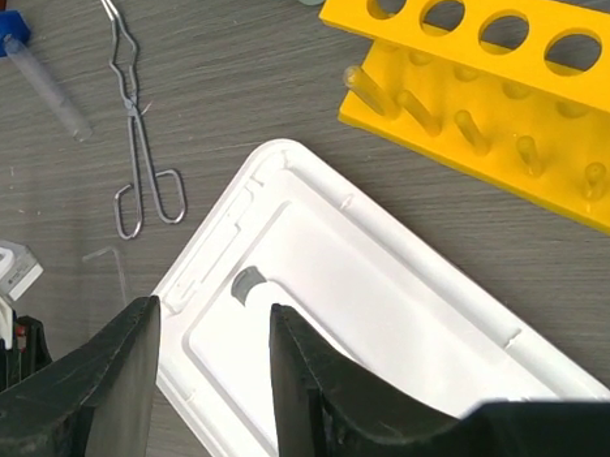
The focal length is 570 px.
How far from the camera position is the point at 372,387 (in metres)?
0.090

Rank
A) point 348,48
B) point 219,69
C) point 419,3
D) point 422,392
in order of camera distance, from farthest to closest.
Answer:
point 219,69
point 348,48
point 422,392
point 419,3

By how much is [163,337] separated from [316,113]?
0.214 meters

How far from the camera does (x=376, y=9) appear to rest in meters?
0.323

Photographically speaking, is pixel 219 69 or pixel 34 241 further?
pixel 34 241

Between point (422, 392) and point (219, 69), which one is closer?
point (422, 392)

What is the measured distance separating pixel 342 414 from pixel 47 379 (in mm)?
47

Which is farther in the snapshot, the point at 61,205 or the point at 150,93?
the point at 61,205

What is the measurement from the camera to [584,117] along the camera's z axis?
337 millimetres

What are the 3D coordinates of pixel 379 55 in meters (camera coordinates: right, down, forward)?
(0.048, -0.116, 0.392)

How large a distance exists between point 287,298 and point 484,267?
133mm

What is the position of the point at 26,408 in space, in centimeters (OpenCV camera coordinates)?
(-3.8, 2.5, 7.1)

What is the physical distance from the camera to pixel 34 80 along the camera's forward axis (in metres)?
0.549

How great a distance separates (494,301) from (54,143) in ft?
1.423

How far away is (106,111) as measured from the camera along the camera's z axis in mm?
516

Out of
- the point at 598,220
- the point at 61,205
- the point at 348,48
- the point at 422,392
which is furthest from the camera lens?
the point at 61,205

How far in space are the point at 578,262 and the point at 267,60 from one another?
0.852ft

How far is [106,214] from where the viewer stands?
19.77 inches

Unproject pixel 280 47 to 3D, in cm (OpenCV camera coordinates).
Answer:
(-2.0, -14.0, 44.4)

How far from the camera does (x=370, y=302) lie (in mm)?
387

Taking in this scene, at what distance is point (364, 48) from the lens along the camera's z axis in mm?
414

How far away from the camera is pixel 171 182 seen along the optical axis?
18.68 inches

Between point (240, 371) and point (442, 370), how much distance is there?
147mm
